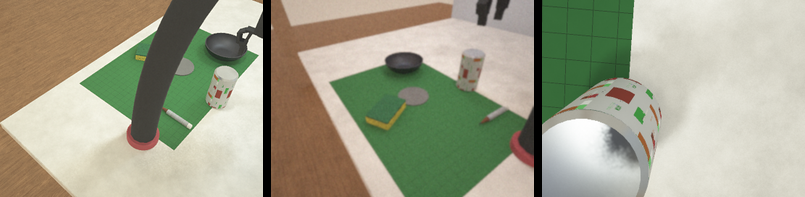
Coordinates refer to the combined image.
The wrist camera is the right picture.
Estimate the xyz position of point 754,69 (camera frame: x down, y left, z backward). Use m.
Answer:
(-0.023, -0.063, -0.312)

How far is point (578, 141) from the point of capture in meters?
0.199

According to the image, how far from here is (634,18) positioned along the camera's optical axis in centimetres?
30.7

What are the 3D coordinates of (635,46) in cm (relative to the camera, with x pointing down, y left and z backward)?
(-4.1, 3.0, -31.2)

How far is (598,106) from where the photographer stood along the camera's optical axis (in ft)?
0.690

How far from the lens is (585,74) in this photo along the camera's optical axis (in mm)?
316

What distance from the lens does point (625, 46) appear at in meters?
0.311

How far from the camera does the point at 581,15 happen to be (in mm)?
308

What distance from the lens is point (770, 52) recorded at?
31.0 cm

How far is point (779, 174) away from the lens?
32.9cm

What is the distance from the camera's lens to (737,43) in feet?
1.014
